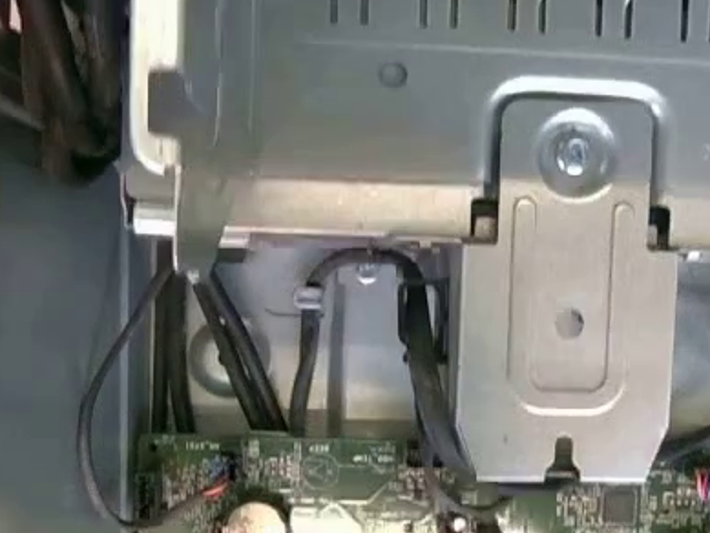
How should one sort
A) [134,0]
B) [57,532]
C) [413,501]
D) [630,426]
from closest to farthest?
[134,0], [630,426], [57,532], [413,501]

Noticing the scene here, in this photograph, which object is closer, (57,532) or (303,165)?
(303,165)

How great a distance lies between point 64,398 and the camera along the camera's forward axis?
19.0 centimetres

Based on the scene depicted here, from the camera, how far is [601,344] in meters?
0.156

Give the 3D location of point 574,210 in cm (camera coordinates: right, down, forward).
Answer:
(4.8, -1.2, 15.7)

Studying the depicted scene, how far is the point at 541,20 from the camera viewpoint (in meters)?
0.158

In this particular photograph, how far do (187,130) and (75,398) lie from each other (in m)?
0.119

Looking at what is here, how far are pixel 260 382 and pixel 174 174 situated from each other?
0.517 ft

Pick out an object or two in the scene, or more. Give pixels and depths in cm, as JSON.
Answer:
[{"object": "bracket", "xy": [566, 285], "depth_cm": 15.6}]

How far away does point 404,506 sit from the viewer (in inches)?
9.36

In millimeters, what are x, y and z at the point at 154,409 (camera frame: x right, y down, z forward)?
(-69, 49, 250)

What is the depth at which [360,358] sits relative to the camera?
9.96 inches

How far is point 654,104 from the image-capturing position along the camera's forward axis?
0.516 ft

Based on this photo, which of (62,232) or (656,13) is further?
(62,232)

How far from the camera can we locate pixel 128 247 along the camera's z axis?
23.3 centimetres

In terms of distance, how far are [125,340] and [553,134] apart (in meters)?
0.131

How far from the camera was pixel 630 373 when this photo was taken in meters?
0.156

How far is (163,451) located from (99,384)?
1.84 inches
